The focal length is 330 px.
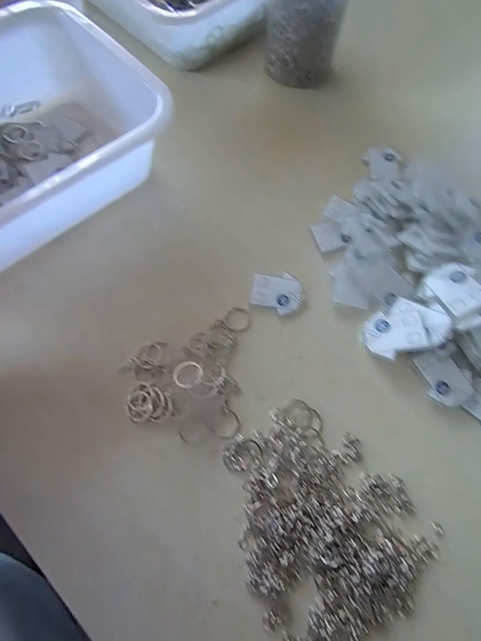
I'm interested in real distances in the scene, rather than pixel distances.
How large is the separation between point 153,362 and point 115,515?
0.124 metres

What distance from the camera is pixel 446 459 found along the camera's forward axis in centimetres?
27.4

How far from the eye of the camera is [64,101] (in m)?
0.412

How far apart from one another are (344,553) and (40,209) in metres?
0.360

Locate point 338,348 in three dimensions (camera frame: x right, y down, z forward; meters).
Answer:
(0.091, 0.026, 0.303)

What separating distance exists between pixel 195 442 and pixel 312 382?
11.5 cm

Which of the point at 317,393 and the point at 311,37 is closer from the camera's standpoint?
the point at 317,393

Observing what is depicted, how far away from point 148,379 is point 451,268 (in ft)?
0.976

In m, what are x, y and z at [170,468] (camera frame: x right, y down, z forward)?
(-0.058, 0.123, 0.270)

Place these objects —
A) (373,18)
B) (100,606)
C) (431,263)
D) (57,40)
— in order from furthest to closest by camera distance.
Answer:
1. (373,18)
2. (57,40)
3. (431,263)
4. (100,606)

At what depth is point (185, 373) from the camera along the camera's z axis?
29.1 centimetres

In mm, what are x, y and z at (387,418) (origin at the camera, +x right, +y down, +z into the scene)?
(128, 85, 285)

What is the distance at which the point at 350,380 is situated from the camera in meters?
0.293

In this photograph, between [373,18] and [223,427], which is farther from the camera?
[373,18]

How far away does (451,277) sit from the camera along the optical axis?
0.993 ft

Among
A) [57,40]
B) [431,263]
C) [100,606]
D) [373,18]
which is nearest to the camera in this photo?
[100,606]

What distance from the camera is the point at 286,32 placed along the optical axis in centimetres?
38.4

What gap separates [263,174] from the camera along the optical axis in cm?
53.1

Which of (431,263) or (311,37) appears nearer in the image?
(431,263)

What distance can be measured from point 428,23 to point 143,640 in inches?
40.96

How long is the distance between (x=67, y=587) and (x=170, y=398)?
0.480ft

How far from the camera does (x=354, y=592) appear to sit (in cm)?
22.9

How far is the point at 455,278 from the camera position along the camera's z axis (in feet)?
0.987
